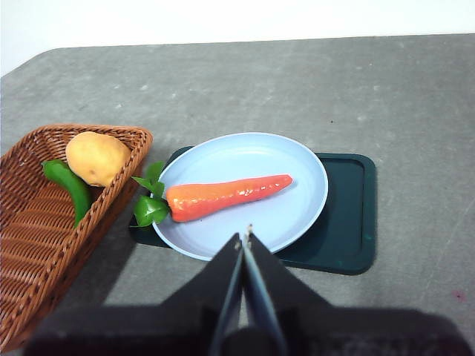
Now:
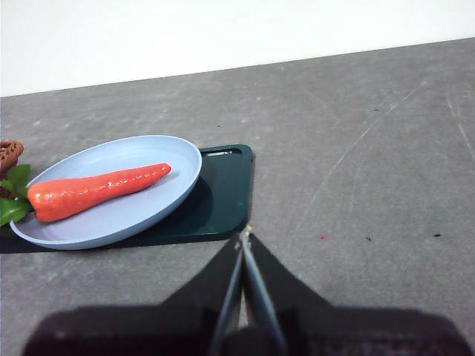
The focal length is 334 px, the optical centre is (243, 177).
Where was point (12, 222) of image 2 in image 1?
[154, 223]
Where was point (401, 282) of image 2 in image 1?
out of view
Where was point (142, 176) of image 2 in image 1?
[267, 186]
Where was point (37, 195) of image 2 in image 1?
[175, 200]
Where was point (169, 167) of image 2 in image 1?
[291, 179]
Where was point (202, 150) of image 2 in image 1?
[319, 155]
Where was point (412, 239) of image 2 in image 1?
out of view
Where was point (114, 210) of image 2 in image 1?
[239, 217]
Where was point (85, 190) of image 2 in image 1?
[216, 198]
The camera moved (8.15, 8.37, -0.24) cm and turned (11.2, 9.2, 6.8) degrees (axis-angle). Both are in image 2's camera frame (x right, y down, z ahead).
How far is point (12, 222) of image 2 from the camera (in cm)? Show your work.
In image 1: (154, 223)
Lens distortion: small
Without the rotation = (154, 223) rotated by (-11.2, -9.2, -6.8) degrees = (98, 312)
Disparity in y = 312 - 222 = 90 px
Pixels from centre = 312 - 177 = 135 px
Depth = (focal length · move down - pixels from centre · move ahead) / disparity = (334 · 8.37 - 135 · (-0.24)) / 90 = (2795.58 - (-32.4)) / 90 = 2827.98 / 90 = 31.4 cm
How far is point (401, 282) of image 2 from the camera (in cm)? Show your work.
In image 1: out of view, so can't triangulate
Depth by eye ≈ 24.0 cm
